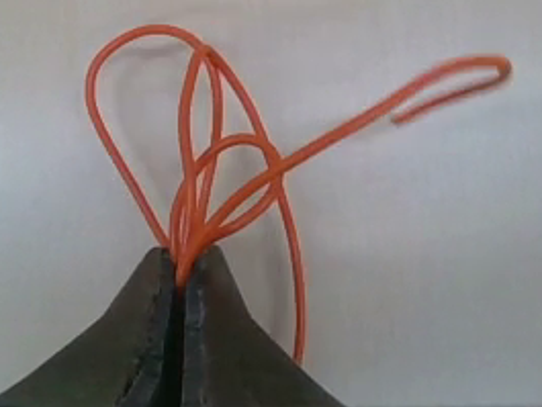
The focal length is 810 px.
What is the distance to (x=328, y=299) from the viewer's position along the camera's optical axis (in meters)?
0.171

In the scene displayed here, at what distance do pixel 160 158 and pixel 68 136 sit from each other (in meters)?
0.020

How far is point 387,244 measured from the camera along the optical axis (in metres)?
0.171

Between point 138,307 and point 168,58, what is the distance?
0.244ft

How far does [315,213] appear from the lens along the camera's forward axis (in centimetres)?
17.1

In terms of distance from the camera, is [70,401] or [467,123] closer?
[70,401]

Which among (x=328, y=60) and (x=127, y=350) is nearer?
(x=127, y=350)

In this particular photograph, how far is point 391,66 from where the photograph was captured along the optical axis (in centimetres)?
17.0

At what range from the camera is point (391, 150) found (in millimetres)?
171

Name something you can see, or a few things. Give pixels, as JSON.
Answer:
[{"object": "hair-thin orange wire", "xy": [207, 146]}]

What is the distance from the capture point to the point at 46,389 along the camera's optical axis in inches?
3.22

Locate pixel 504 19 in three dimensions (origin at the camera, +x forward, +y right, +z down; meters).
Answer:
(0.171, 0.049, -0.039)

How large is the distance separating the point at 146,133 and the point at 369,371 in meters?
0.068

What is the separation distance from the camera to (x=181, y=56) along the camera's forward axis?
169mm

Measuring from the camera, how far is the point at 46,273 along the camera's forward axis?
0.554 ft

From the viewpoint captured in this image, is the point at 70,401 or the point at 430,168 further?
the point at 430,168

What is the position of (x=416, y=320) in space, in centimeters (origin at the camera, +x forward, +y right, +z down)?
(17.2, 3.0, 2.4)

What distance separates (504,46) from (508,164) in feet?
0.082
